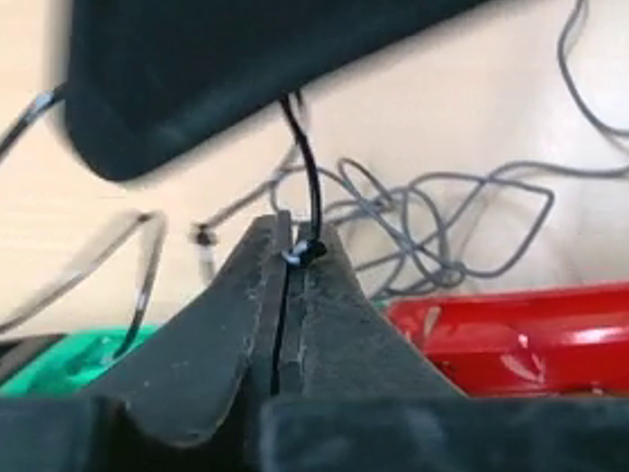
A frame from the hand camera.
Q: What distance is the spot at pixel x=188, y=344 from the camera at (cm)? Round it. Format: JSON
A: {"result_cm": 9}
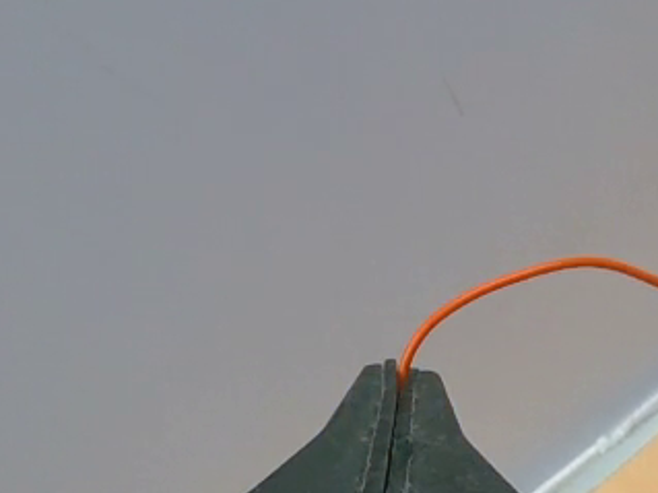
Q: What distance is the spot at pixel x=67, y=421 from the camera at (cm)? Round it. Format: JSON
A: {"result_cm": 48}
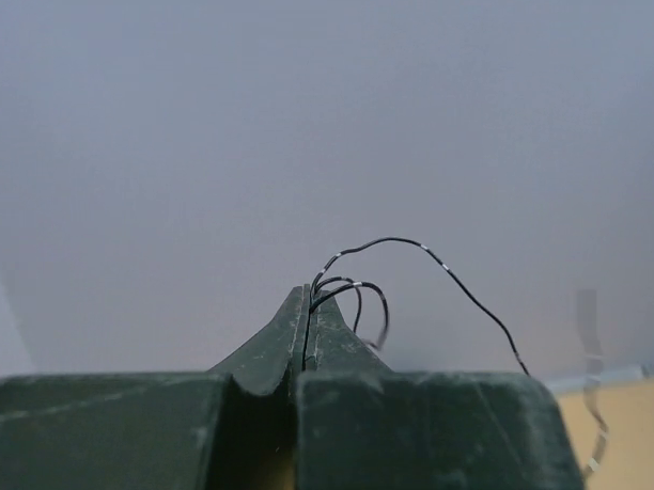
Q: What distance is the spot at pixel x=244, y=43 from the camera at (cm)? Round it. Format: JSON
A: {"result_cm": 52}
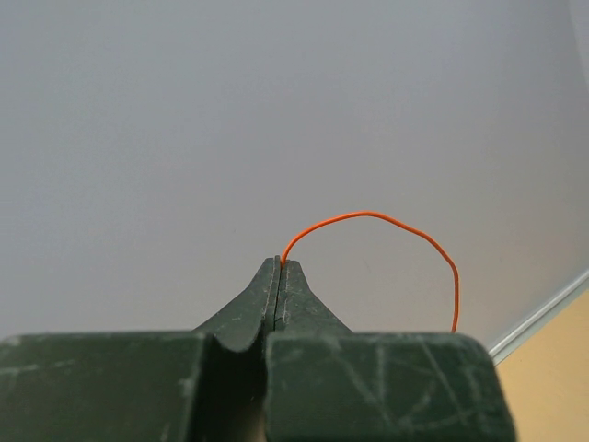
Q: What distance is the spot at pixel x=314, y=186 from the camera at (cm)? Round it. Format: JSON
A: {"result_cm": 51}
